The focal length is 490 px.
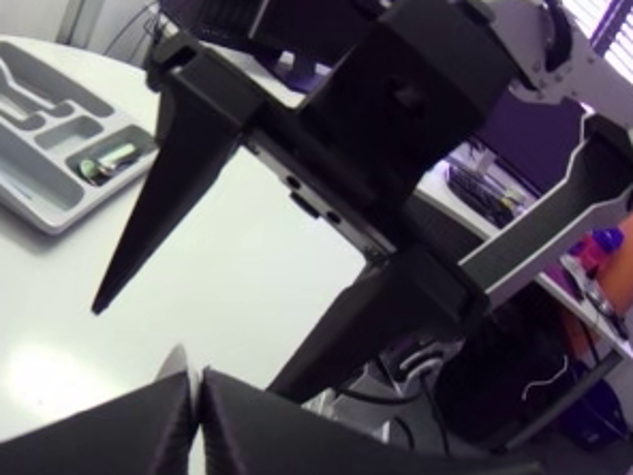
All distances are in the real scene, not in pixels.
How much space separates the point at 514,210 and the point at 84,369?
1.651 meters

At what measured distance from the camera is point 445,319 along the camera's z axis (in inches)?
6.82

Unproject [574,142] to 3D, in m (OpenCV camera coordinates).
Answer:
(1.030, -0.366, 1.690)

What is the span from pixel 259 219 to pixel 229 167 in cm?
12.7

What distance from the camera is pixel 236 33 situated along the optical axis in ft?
4.537

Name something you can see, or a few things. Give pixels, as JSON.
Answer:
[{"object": "grey drawer tray", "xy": [7, 105]}]

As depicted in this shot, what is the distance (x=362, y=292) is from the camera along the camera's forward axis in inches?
6.50

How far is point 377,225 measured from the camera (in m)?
0.177

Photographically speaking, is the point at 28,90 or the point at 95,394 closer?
the point at 95,394

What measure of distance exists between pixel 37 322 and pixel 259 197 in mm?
451

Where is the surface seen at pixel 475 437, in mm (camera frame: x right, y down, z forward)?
(675, 770, 1762)

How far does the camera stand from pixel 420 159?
0.162 metres

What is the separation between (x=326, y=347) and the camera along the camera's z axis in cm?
15.6

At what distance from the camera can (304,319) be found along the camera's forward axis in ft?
1.962

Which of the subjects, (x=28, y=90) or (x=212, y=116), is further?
(x=28, y=90)

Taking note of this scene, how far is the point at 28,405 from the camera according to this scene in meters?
0.314

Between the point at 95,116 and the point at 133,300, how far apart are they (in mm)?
349

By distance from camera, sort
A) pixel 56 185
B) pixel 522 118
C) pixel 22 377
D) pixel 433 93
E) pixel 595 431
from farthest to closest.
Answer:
pixel 595 431 → pixel 522 118 → pixel 56 185 → pixel 22 377 → pixel 433 93
